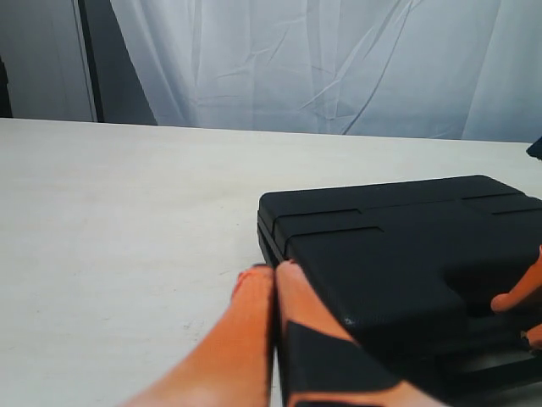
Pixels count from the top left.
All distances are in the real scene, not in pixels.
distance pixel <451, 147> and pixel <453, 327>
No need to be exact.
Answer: Pixel <451, 147> and pixel <453, 327> sit about 50 centimeters from each other.
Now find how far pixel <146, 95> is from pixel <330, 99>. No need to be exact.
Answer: In the real scene, pixel <330, 99> and pixel <146, 95> are separated by 32 centimeters, point to point.
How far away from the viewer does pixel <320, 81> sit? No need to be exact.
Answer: The distance between the lens and pixel <320, 81> is 71 centimeters.
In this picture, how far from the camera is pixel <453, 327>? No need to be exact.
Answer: The camera sees pixel <453, 327> at a depth of 23 centimeters.
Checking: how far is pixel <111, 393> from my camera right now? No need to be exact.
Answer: Relative to the camera, pixel <111, 393> sits at a depth of 28 centimeters.
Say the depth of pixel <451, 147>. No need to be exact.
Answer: The distance from the camera to pixel <451, 147> comes out to 67 centimeters.
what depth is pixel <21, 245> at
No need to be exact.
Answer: Pixel <21, 245> sits 41 centimeters from the camera.
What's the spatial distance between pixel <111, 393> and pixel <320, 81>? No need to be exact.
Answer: The segment joining pixel <111, 393> and pixel <320, 81> has a length of 56 centimeters.
